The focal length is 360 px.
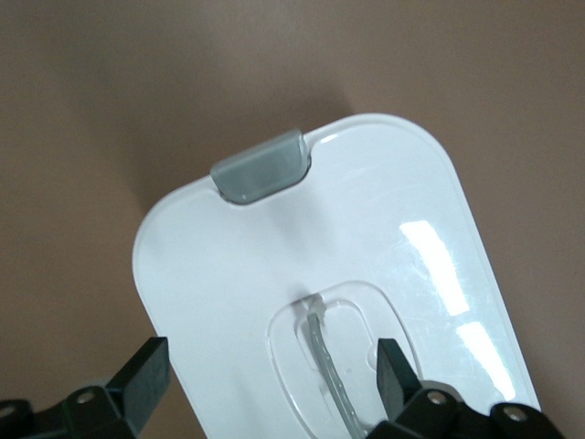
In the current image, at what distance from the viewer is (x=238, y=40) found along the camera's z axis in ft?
1.109

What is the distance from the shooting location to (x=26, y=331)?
1.224ft

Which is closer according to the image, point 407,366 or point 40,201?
point 407,366

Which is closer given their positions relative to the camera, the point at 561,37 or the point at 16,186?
the point at 561,37

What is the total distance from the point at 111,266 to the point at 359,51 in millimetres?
329

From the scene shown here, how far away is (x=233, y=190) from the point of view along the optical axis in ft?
0.752

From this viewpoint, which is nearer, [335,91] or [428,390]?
[428,390]

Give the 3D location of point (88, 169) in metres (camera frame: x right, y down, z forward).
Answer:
(-0.207, -0.054, 0.352)

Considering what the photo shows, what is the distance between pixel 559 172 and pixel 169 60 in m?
0.393

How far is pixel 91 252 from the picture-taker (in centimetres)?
36.3

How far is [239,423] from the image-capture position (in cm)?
27.9

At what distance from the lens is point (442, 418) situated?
0.097 meters

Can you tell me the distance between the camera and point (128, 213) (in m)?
0.356

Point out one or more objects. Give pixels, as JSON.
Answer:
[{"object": "recessed handle", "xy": [329, 365]}]

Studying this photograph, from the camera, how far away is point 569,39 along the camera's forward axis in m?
0.330

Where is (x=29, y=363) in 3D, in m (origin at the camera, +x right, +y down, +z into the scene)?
(-0.284, 0.150, 0.376)

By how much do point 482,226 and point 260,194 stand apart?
0.237 meters

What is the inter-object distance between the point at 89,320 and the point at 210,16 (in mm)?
331
